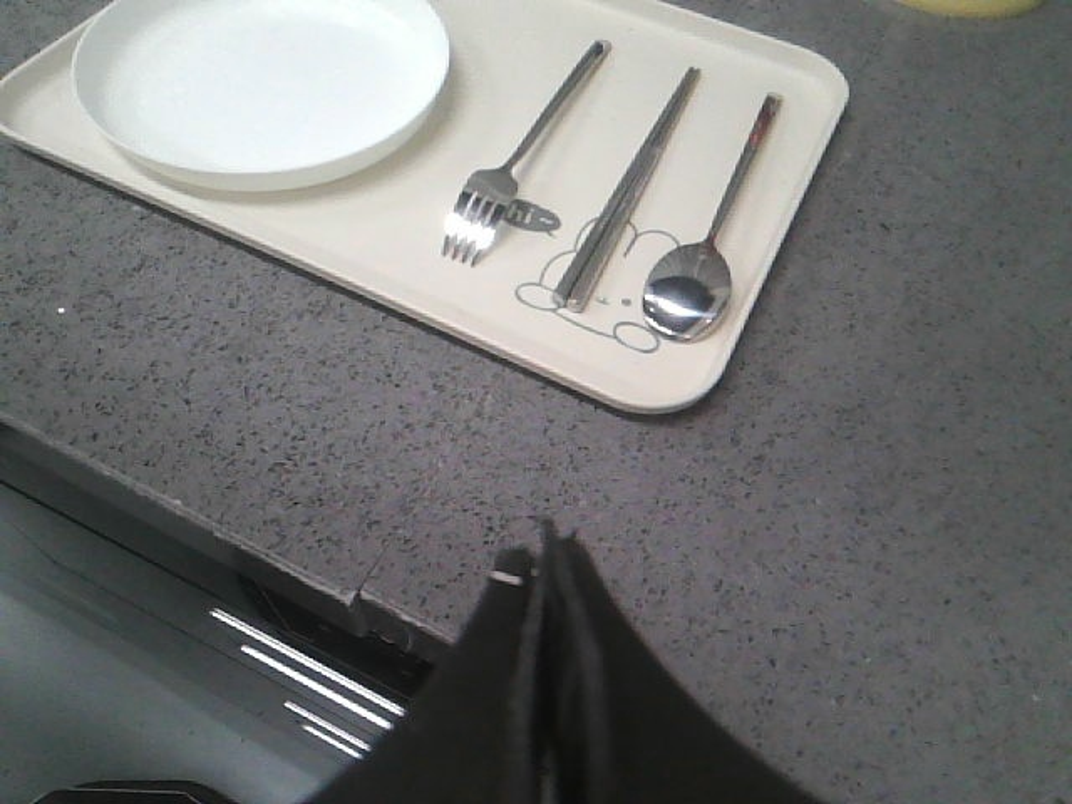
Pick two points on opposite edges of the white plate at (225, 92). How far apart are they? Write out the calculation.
Physical size ≈ 17.5 cm
Edge pixels: (76, 95), (436, 95)
Size in the image = 436 - 76 = 360 px
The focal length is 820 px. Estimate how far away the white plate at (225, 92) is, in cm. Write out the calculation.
Depth = focal length * physical size / size in the image = 820 * 17.5 / 360 = 39.9 cm
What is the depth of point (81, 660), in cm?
101.8
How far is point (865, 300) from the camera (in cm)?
37.6
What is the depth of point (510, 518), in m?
0.305
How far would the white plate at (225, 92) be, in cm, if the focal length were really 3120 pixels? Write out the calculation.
Depth = focal length * physical size / size in the image = 3120 * 17.5 / 360 = 151.7 cm
